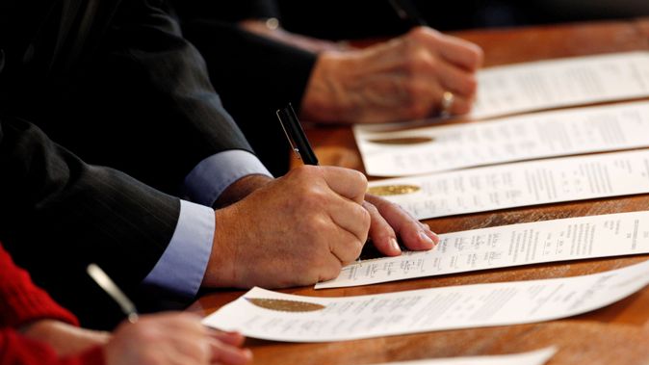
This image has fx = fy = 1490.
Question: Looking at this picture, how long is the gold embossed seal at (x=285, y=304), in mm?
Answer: 55 millimetres

